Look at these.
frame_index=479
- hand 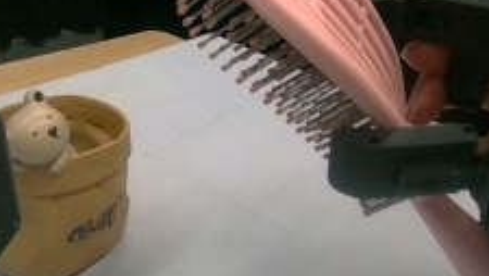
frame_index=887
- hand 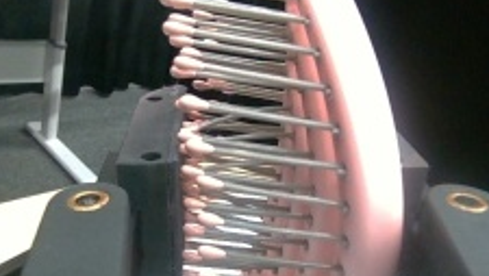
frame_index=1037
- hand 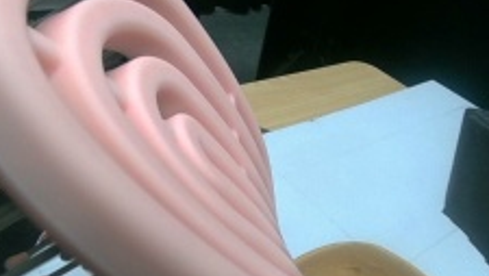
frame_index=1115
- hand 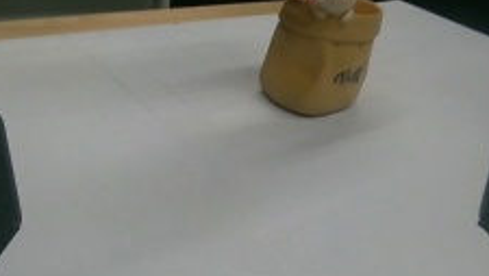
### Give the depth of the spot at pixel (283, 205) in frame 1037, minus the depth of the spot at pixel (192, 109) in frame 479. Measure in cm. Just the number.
-12.8

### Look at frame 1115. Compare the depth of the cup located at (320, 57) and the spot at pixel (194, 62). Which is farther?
spot at pixel (194, 62)

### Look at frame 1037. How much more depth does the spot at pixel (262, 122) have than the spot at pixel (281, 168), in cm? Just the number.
5.9

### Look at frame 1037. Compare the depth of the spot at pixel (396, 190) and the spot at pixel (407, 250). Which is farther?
spot at pixel (396, 190)

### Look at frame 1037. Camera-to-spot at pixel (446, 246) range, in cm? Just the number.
32.7

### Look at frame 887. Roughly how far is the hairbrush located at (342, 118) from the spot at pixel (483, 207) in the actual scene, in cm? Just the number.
2.7

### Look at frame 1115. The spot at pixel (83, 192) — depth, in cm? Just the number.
24.5

